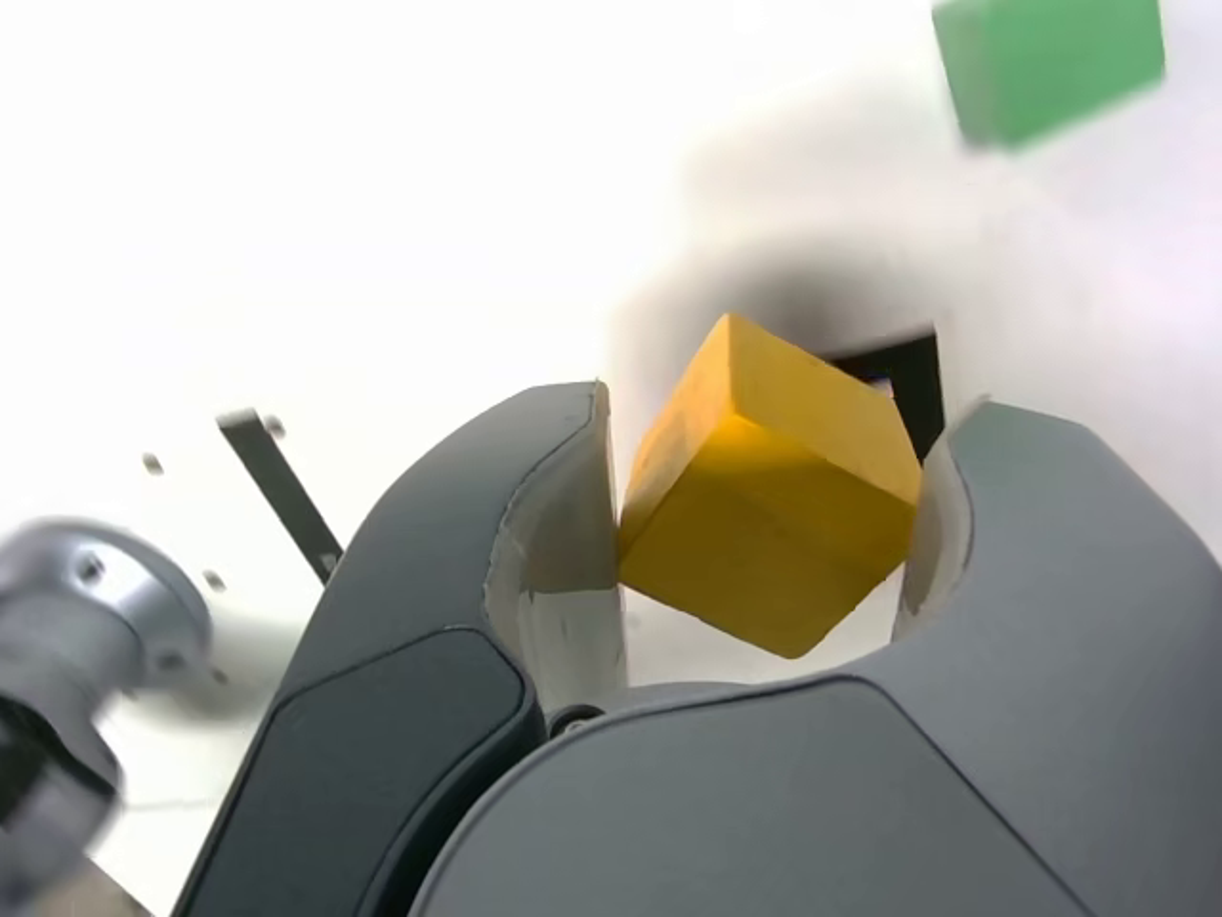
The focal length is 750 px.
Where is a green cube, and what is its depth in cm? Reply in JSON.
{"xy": [1047, 60], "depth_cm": 19.3}
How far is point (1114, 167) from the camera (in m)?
0.242
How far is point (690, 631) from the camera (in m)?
0.355
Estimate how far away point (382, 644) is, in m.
0.075
